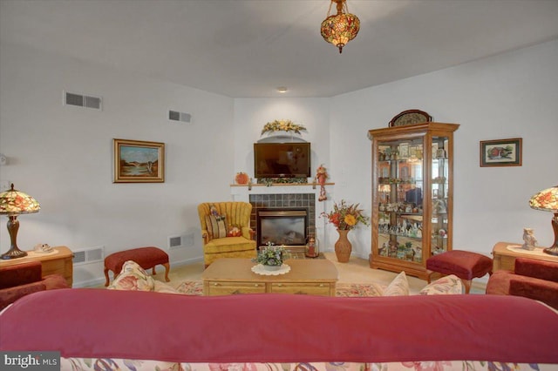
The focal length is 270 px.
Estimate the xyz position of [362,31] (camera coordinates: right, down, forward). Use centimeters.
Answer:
(87, -161, 282)

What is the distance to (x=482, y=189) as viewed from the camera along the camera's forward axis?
363cm

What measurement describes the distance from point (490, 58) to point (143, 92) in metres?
4.88

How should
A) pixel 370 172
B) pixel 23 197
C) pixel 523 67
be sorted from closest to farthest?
pixel 23 197 → pixel 523 67 → pixel 370 172

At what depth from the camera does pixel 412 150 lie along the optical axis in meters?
4.05

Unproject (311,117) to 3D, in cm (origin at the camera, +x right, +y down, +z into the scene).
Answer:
(63, -132, 520)

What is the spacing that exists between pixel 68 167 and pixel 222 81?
2.45 m

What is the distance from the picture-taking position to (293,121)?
5.16 m

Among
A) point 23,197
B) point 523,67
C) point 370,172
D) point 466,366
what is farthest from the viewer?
point 370,172

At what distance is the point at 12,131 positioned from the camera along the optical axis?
3135mm

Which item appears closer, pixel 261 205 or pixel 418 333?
pixel 418 333

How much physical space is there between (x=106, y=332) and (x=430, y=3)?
3156mm

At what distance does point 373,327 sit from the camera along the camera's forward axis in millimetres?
827

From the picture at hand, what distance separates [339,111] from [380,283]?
3.09 meters

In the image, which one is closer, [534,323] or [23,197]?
[534,323]

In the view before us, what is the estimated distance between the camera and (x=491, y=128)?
140 inches

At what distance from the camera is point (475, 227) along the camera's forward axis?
370cm

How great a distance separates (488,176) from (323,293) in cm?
280

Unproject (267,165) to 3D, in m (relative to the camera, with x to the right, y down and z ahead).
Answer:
(-0.22, -0.37, 5.09)

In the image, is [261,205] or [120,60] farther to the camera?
[261,205]

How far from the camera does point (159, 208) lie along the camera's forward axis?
4328 millimetres

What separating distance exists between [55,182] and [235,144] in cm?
279

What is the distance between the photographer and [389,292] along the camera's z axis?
1.44m
